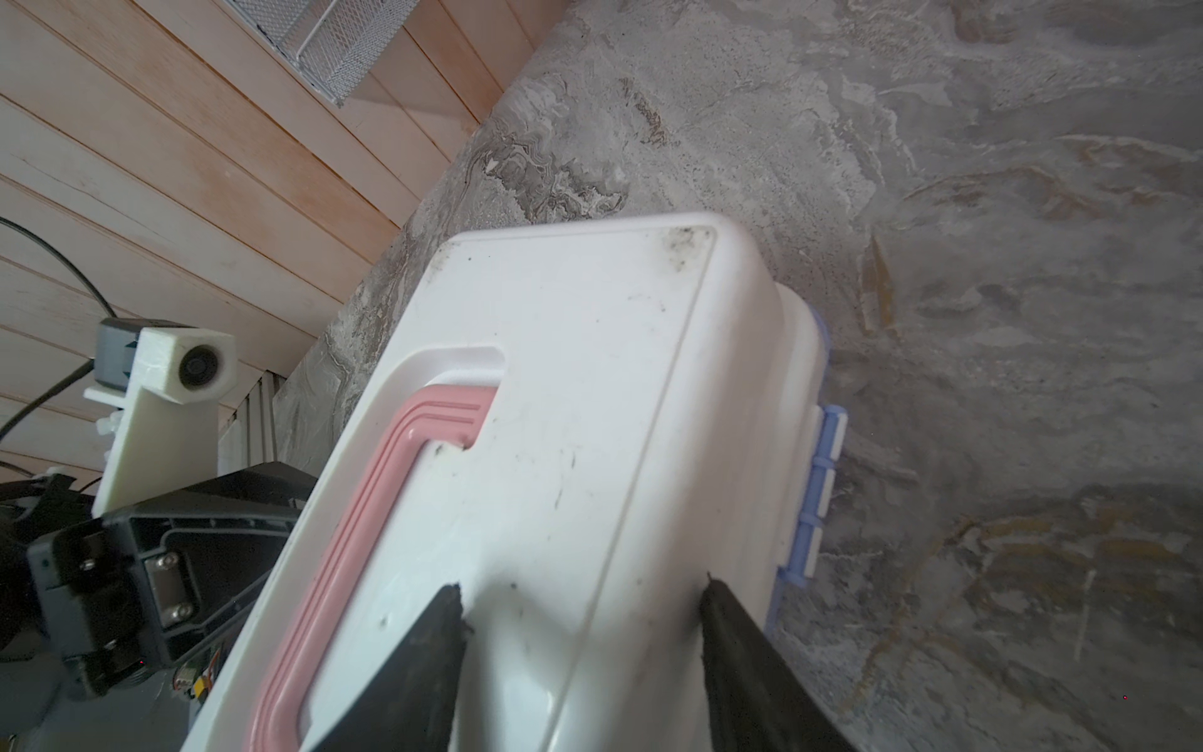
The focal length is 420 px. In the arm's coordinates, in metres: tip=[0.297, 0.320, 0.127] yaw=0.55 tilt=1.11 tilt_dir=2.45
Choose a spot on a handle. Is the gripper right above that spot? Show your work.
Handle: at (364, 521)
Where the gripper would land: (567, 608)
Gap right in the picture ≈ -0.071 m
Gap up in the picture ≈ 0.025 m
Picture right, in the arm's axes = (cos(yaw), sin(yaw)) = (cos(0.55), sin(0.55)) = (0.853, 0.523)
Picture up, in the arm's axes = (-sin(yaw), cos(yaw)) = (-0.523, 0.853)
Move = gap right × picture right + gap up × picture up = -0.071 × (0.853, 0.523) + 0.025 × (-0.523, 0.853) = (-0.074, -0.016) m
Target = tip + move = (0.297, 0.320) + (-0.074, -0.016) = (0.223, 0.304) m
Distance to move = √((-0.074)² + (-0.016)²) = 0.076 m
Lined up (within 0.02 m)? 0.076 ≥ 0.02, so no
